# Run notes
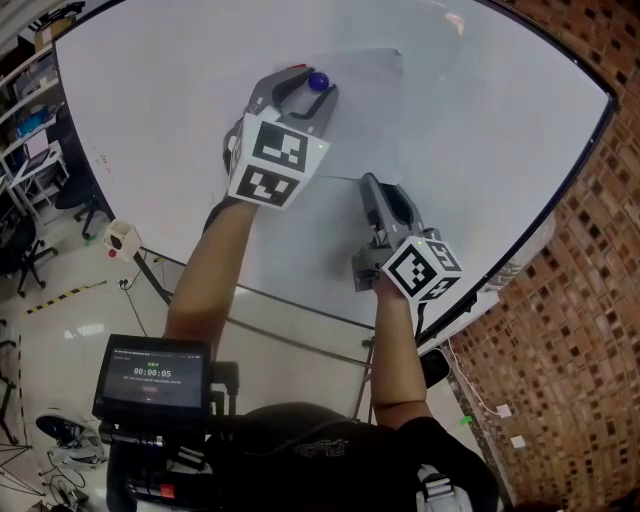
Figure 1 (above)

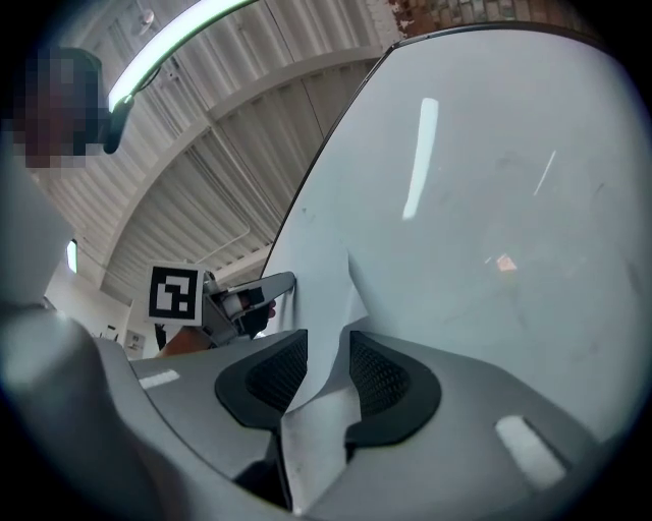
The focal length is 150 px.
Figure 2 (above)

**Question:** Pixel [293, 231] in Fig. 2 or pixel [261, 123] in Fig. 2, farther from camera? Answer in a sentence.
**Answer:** From the camera's viewpoint, the farther of pixel [293, 231] in Fig. 2 and pixel [261, 123] in Fig. 2 is pixel [261, 123] in Fig. 2.

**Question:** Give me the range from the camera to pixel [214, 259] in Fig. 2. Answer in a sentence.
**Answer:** The range from the camera to pixel [214, 259] in Fig. 2 is 213.0 centimetres.

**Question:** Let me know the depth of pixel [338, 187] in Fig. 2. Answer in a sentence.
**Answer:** The depth of pixel [338, 187] in Fig. 2 is 19.5 centimetres.

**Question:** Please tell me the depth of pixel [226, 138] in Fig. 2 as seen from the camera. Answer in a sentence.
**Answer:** Pixel [226, 138] in Fig. 2 sits 103.1 centimetres from the camera.

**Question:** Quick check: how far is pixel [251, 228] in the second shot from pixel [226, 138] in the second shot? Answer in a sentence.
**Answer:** The direct distance between pixel [251, 228] in the second shot and pixel [226, 138] in the second shot works out to 111.6 centimetres.

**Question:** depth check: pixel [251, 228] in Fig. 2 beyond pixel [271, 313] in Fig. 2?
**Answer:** yes

